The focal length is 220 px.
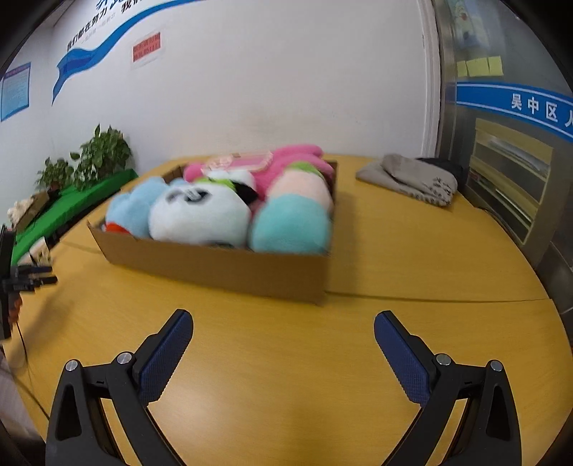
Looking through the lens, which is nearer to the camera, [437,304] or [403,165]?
[437,304]

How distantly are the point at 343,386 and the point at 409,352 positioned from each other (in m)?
0.149

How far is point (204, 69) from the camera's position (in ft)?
2.440

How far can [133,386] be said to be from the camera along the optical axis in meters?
0.049

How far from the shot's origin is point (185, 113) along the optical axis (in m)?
0.893

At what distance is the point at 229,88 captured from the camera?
0.799 meters

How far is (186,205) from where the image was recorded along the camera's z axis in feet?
0.826

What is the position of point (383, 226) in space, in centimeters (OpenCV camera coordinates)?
(19.9, -3.9, 41.4)

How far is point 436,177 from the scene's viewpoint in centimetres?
55.3

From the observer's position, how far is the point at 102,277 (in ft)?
1.021

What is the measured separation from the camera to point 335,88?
0.730 m

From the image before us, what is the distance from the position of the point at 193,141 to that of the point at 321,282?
41.79 inches

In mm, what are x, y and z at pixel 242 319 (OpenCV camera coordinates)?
(-50, 90, 255)

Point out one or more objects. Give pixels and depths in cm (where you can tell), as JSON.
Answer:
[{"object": "pink phone case", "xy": [240, 161], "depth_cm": 43.1}, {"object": "folded grey cloth", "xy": [412, 177], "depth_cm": 55.5}, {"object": "green ledge", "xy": [72, 204]}, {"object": "white panda", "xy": [200, 214], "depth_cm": 24.8}, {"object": "shallow cardboard box", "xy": [221, 265], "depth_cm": 26.3}]

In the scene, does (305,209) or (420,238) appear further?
(420,238)

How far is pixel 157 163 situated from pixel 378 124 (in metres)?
1.191

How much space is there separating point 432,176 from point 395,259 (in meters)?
0.440

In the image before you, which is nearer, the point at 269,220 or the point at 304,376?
the point at 304,376
